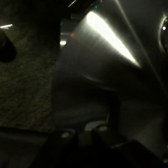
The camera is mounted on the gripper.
Estimate the distance between the camera and the spot at pixel (x=114, y=36). [centimetres] Format: JSON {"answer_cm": 14.8}
Estimate the distance between the camera and the spot at pixel (x=73, y=92). [centimetres] Format: JSON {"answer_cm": 16.0}
Estimate the distance between the camera and the spot at pixel (x=35, y=119). [centimetres] Format: JSON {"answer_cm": 55.9}
